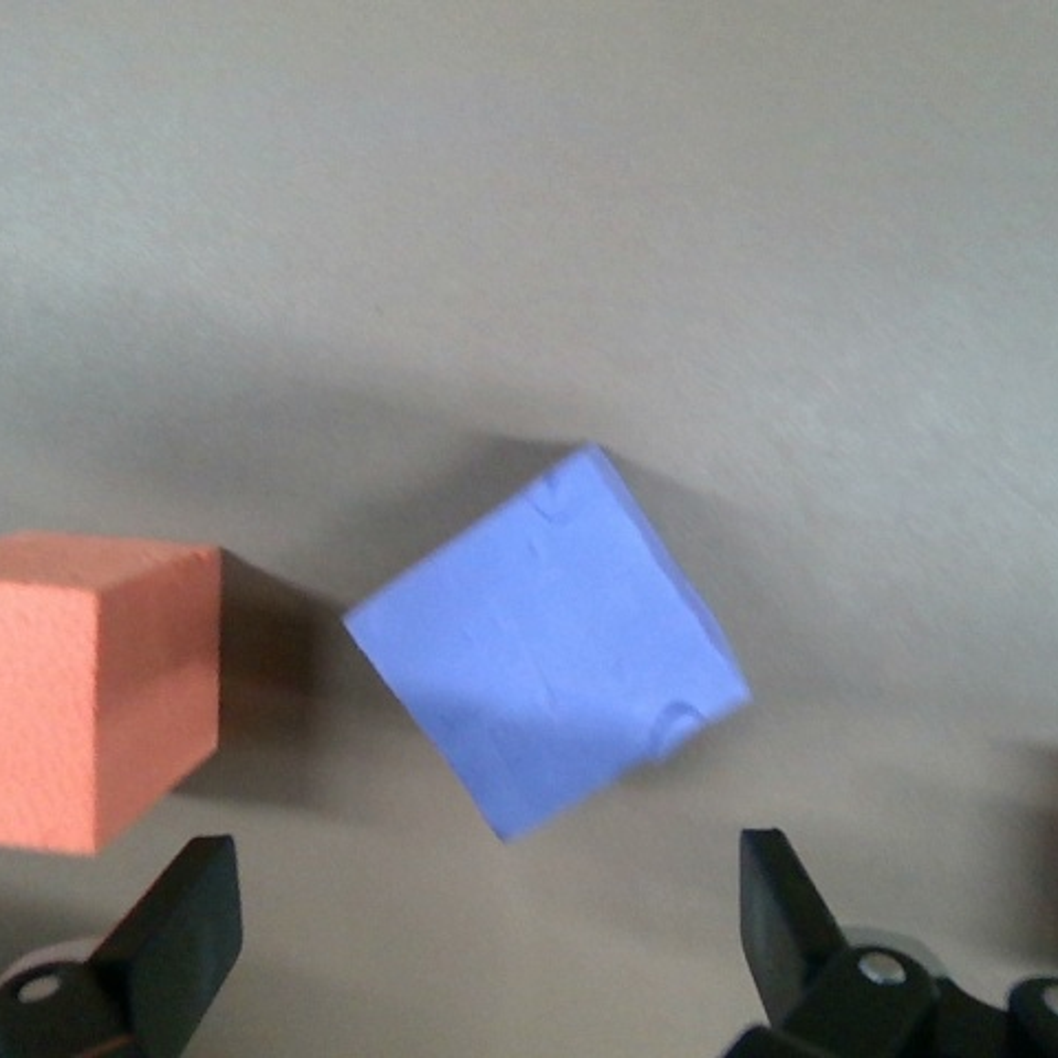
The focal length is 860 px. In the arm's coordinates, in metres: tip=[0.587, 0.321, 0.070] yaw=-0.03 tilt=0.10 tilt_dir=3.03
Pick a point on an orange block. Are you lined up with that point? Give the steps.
Orange block: pixel (29, 673)
Going straight down, the gripper lands at: (500, 812)
Error right in the picture ≈ -0.099 m
Error up in the picture ≈ 0.029 m
Picture right, in the arm's axes = (cos(yaw), sin(yaw)) = (cos(-0.03), sin(-0.03)) = (1.000, -0.030)
Picture up, in the arm's axes = (-sin(yaw), cos(yaw)) = (0.030, 1.000)
Move = error right · picture right + error up · picture up = -0.099 · (1.000, -0.030) + 0.029 · (0.030, 1.000) = (-0.098, 0.032) m
New position = tip + move = (0.587, 0.321) + (-0.098, 0.032) = (0.489, 0.353) m
Length of the move = √((-0.098)² + 0.032²) = 0.103 m
Lined up (within 0.02 m)? 0.103 ≥ 0.02, so no
